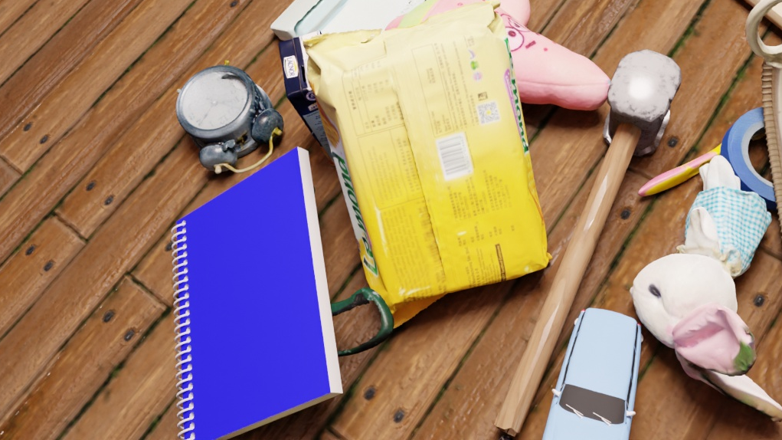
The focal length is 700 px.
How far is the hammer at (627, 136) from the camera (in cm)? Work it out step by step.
Opposite edges: (647, 48), (516, 435)
True size parallel to the image plane: about 33.4 cm
Apparent size = sqrt((647 - 516)^2 + (435 - 48)^2) = 409 px
Distance from the camera = focal length * true size / apparent size = 700 * 33.4 / 409 = 57.2 cm
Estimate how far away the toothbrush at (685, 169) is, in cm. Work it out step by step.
Opposite edges: (638, 194), (718, 154)
True size parallel to the image plane: about 7.8 cm
Apparent size = sqrt((718 - 638)^2 + (194 - 154)^2) = 89 px
Distance from the camera = focal length * true size / apparent size = 700 * 7.8 / 89 = 61.3 cm
